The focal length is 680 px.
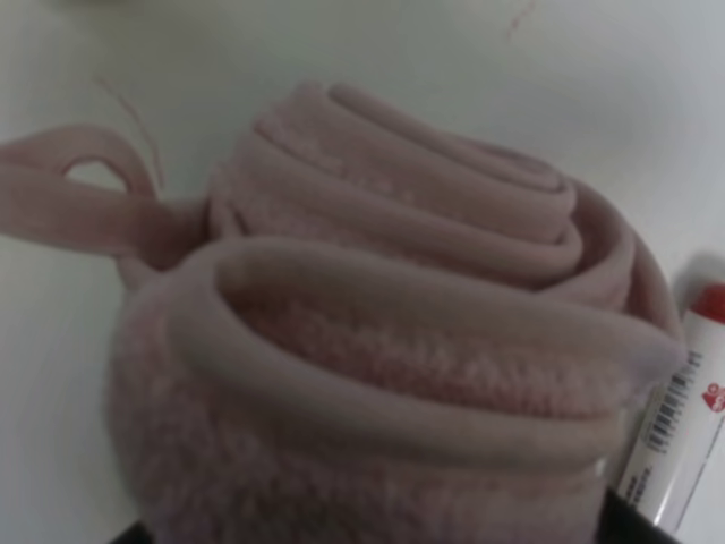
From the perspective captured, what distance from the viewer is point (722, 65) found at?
0.410ft

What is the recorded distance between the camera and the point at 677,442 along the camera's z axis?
0.332 ft

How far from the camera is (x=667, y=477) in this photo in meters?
0.103

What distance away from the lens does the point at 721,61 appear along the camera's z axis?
4.92 inches

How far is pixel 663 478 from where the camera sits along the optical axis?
0.104m

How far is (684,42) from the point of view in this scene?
0.125 metres

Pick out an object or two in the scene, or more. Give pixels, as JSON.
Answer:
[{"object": "marker", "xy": [680, 422]}, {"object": "roll", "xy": [386, 340]}]

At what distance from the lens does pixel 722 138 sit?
127 mm
